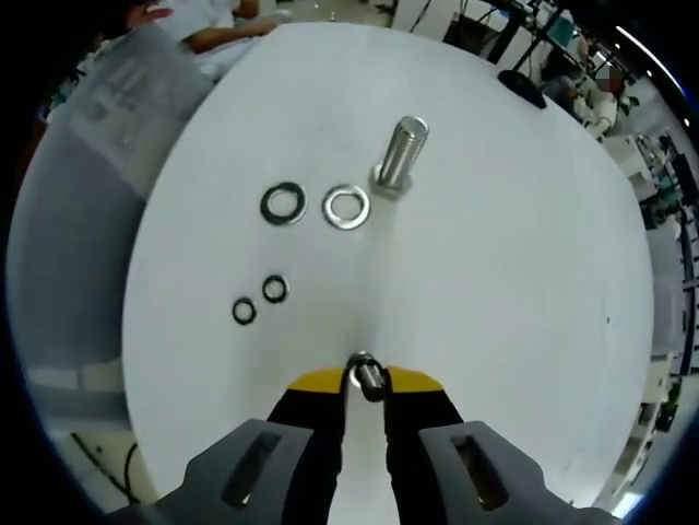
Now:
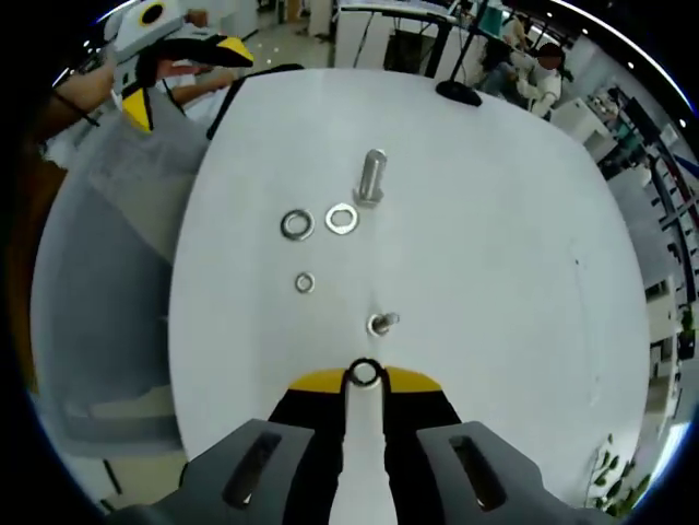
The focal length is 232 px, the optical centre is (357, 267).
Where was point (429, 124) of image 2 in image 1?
[485, 111]
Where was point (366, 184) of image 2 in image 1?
[391, 164]
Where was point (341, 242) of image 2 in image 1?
[341, 238]
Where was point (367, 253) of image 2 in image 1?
[371, 263]
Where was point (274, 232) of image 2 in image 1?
[252, 210]
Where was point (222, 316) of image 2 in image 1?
[175, 306]
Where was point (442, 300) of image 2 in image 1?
[455, 348]
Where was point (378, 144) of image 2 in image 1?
[418, 115]
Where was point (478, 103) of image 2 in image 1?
[542, 104]
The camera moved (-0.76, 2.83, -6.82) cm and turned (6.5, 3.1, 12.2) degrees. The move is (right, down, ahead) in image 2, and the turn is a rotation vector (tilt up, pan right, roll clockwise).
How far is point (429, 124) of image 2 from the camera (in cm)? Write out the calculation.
Same point in image 1: (485, 111)
Lens distortion: too large to triangulate
Depth ≈ 31.7 cm
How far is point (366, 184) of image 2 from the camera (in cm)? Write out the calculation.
Same point in image 1: (391, 164)
Lens distortion: too large to triangulate
Depth ≈ 21.9 cm
